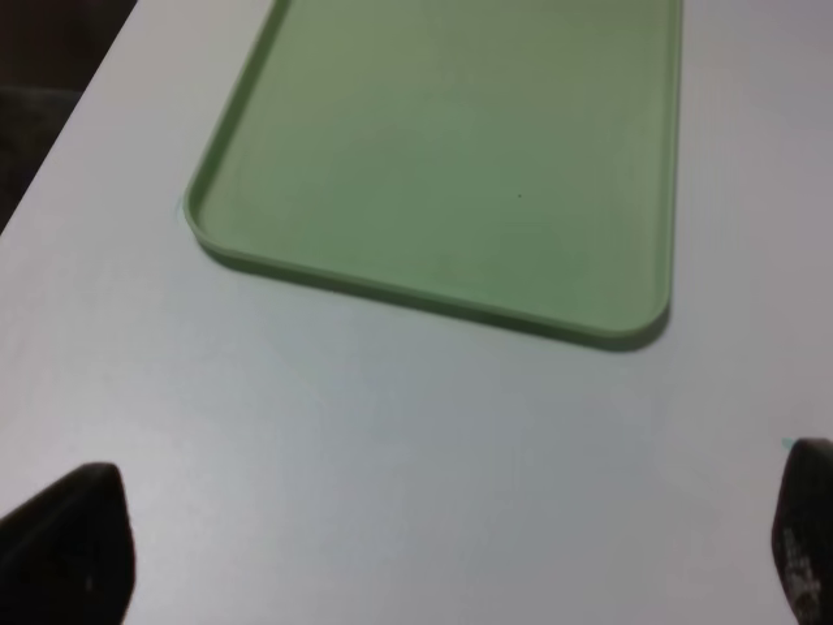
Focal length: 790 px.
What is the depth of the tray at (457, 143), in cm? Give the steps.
Physical size ≈ 26.4 cm
Edge pixels: (205, 157), (675, 175)
Size in the image = √((675 − 205)² + (175 − 157)²) = 470 px
Depth = focal length × physical size / size in the image = 790 × 26.4 / 470 = 44.4 cm
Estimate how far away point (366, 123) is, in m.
0.467
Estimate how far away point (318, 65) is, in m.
0.489
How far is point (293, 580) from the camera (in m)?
0.334
